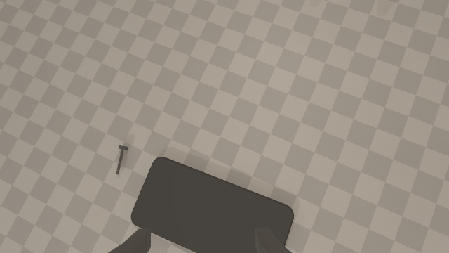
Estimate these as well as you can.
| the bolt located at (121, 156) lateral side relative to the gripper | left |
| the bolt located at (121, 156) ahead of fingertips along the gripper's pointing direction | 5.5 inches |
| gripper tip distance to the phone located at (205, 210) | 4.6 inches |
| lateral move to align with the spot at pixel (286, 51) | right: 3.2 inches |
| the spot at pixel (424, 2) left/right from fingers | right: 9.1 inches |
